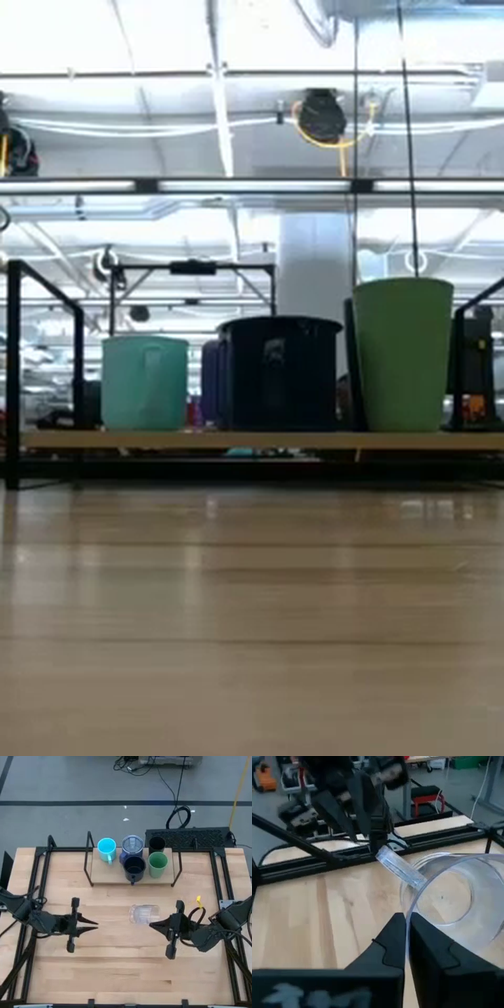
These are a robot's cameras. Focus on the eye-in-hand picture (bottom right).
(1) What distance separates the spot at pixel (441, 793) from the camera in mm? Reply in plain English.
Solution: The depth is 2559 mm.
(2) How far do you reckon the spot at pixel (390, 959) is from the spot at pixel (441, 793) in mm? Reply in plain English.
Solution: It's about 2798 mm.
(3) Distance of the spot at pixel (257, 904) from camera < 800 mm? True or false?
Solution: true
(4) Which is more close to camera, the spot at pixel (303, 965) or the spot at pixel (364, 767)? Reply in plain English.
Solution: The spot at pixel (364, 767) is nearer the lens.
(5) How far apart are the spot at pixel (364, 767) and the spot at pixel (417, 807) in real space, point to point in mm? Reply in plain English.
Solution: Close to 2473 mm.
